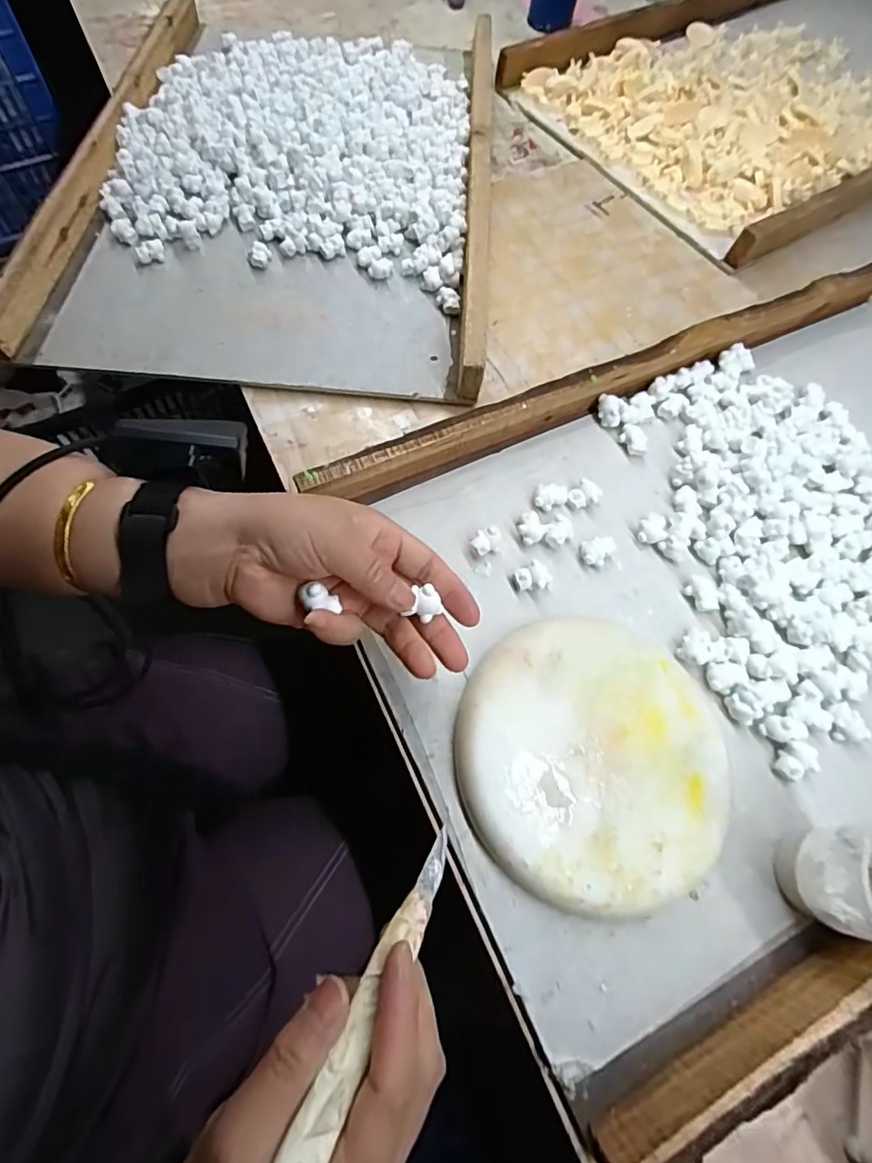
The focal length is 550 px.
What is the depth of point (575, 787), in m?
0.326
